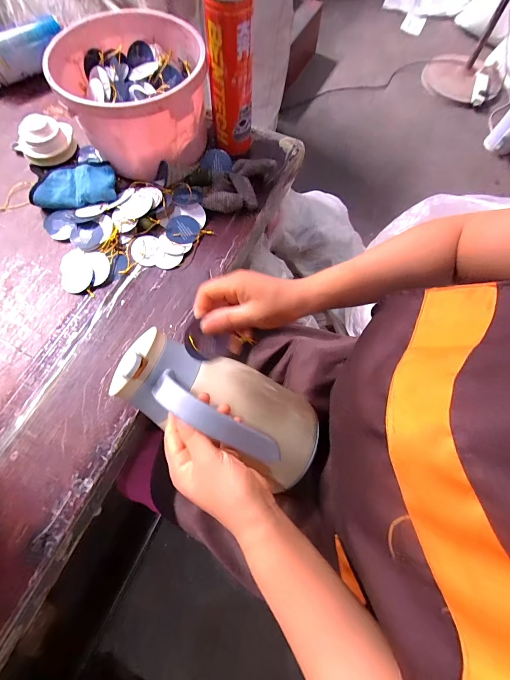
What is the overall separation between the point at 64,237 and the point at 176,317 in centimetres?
22.4

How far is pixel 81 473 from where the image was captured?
35.6cm

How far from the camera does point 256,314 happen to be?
30.2cm

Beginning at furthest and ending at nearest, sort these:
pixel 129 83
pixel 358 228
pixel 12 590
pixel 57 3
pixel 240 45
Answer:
pixel 358 228 → pixel 57 3 → pixel 129 83 → pixel 240 45 → pixel 12 590

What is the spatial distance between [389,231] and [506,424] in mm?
565

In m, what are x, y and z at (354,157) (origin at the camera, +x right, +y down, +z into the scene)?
(0.476, -0.878, 1.426)

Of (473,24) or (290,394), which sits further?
(473,24)

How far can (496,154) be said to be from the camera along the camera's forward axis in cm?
132.7

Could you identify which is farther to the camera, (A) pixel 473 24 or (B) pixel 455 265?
(A) pixel 473 24

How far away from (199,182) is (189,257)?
0.474ft

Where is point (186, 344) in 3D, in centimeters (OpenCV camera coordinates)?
(-6.9, 0.4, 30.1)

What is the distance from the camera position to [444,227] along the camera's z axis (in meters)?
0.338

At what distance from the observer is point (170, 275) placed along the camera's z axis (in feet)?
1.489

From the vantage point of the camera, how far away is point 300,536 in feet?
0.858

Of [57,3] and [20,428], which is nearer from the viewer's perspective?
[20,428]

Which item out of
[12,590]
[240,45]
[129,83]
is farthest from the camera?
[129,83]

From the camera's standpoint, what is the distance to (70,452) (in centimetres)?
36.5

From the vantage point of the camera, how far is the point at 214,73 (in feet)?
1.405

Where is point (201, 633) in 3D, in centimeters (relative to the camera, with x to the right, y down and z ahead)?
(-17.2, 94.2, 95.4)

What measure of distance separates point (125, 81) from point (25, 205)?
255 mm

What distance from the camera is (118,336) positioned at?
417mm

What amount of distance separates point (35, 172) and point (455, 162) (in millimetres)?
1684

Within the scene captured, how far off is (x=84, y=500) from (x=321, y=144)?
5.825ft
